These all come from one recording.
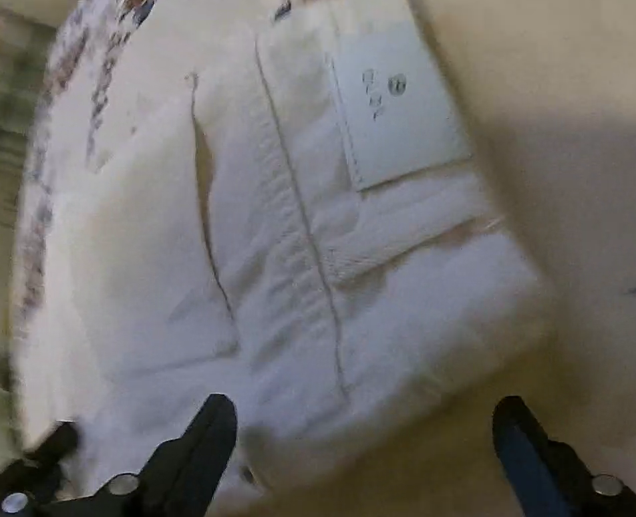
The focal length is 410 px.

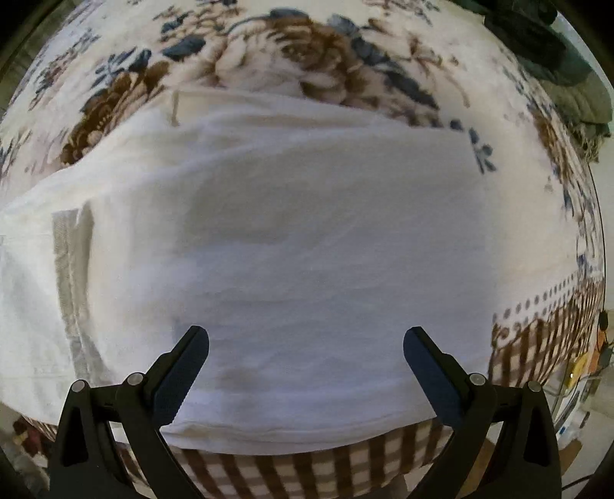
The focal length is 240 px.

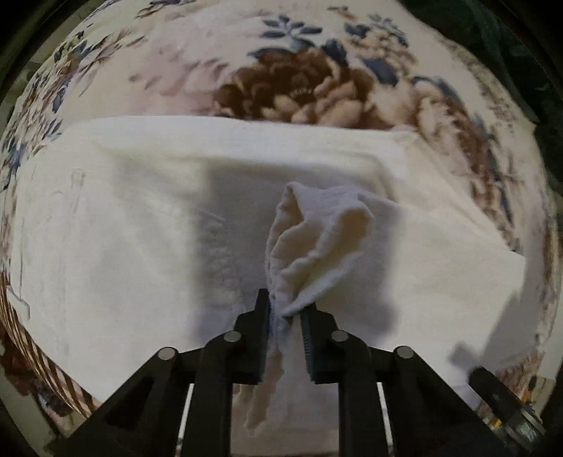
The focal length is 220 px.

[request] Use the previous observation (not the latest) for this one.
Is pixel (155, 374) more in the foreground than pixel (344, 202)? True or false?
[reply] True
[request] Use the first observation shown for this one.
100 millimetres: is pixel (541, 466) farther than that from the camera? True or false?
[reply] False
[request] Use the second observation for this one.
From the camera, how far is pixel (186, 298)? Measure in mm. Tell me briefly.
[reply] Somewhere near 129 millimetres.
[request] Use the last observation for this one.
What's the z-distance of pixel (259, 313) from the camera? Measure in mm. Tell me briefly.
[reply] Roughly 94 millimetres.
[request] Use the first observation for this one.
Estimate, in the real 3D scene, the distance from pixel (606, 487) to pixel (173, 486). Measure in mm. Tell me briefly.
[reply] About 91 millimetres apart.
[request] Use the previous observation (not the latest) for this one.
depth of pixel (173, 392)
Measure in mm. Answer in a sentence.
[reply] The depth is 67 millimetres.
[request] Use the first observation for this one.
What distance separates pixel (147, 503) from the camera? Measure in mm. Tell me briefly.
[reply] Estimated at 67 millimetres.
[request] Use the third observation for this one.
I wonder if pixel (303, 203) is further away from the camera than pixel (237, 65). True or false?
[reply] False
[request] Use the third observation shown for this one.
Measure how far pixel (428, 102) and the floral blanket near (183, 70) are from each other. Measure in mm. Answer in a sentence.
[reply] I get 239 millimetres.
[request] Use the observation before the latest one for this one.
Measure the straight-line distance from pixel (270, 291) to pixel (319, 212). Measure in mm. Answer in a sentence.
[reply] My estimate is 54 millimetres.
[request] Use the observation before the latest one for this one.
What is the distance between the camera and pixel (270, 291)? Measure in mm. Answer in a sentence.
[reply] Its depth is about 134 millimetres.
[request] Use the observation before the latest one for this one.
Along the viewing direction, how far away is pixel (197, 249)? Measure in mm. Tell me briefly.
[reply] 133 millimetres from the camera.
